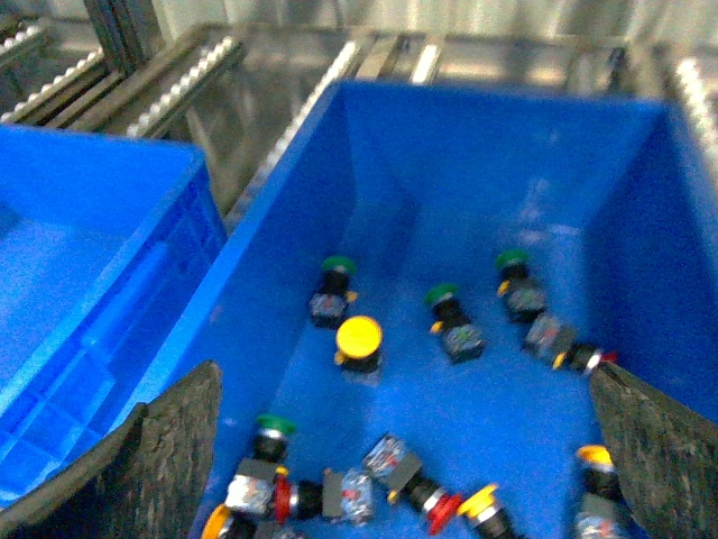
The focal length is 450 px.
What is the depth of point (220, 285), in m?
0.301
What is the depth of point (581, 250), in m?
0.530
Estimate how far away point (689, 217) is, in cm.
34.6
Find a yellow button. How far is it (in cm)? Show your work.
Pixel: (360, 334)
Endpoints: (337, 337), (381, 337)
Apparent size = 381 - 337 = 44 px
True size ≈ 4.0 cm
Distance = focal length · true size / apparent size = 450 · 4.0 / 44 = 40.9 cm
